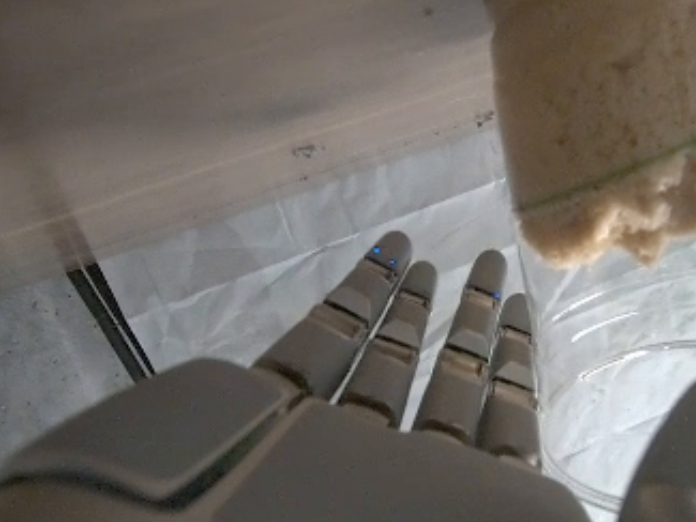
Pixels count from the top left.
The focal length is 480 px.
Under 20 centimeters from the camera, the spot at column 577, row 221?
yes
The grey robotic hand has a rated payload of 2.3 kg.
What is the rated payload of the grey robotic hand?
The grey robotic hand's rated payload is 2.3 kg.
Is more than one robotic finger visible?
Yes, several are
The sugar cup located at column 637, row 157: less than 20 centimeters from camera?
yes
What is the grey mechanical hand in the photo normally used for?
Grasping and handling objects
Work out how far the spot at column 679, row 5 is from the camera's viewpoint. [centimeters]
roughly 8.5 centimeters
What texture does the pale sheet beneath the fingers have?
Wrinkled and creased
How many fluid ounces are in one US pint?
16 fluid ounces
